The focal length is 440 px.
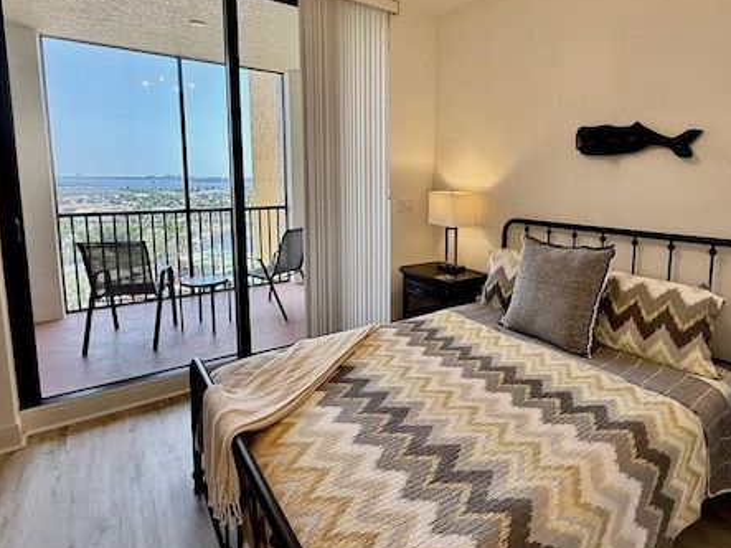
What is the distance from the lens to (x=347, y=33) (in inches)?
117

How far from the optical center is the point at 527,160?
274 cm

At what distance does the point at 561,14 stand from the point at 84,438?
3548 mm

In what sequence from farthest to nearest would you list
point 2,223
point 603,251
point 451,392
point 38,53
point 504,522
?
point 38,53, point 2,223, point 603,251, point 451,392, point 504,522

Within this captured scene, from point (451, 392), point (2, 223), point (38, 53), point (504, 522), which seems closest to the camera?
point (504, 522)

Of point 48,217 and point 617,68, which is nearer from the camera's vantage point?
point 617,68

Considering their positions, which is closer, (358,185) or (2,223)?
(2,223)

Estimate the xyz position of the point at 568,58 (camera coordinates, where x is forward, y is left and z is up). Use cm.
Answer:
(236, -120, 127)

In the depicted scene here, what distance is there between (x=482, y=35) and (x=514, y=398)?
253 cm

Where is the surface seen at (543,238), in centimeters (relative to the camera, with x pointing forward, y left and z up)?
(269, -114, 23)

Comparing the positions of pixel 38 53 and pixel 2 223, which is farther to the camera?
pixel 38 53

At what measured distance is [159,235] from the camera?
492 centimetres

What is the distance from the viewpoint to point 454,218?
3009 millimetres

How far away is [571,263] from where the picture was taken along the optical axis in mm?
2006

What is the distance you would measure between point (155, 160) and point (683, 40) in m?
4.37

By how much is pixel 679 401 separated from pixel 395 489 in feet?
3.61

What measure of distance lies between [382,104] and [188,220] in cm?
267

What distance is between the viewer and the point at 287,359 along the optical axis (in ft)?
6.31

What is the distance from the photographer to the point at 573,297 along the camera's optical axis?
195cm

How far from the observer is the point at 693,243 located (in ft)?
6.39

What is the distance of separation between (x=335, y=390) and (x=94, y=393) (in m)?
1.88

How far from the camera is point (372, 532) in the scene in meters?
1.05

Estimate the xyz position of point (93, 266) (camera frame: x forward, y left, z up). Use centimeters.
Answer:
(378, 209, 9)
